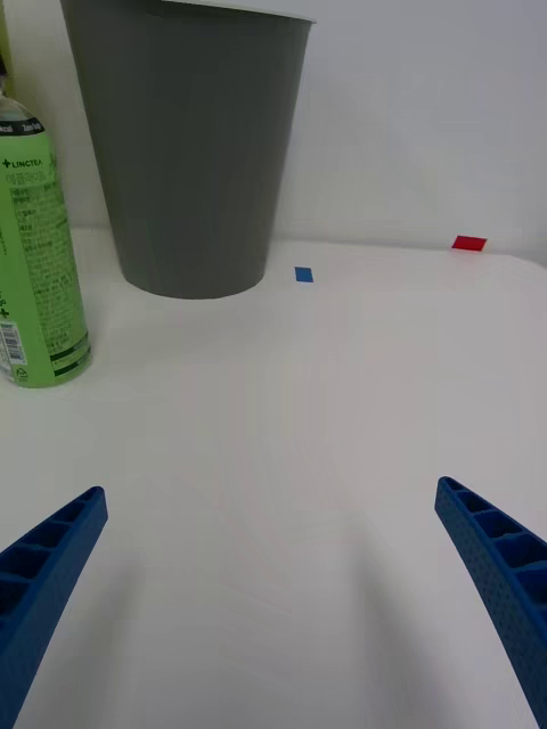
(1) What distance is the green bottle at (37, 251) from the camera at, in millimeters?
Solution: 261 mm or so.
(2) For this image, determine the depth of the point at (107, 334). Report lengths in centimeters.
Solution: About 37.6 cm.
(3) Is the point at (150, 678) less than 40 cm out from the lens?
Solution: Yes
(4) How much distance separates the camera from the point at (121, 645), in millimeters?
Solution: It's about 190 mm away.
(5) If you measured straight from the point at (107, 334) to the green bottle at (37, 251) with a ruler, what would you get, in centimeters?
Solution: The distance is about 12.2 cm.
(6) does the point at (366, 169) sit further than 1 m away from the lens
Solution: No
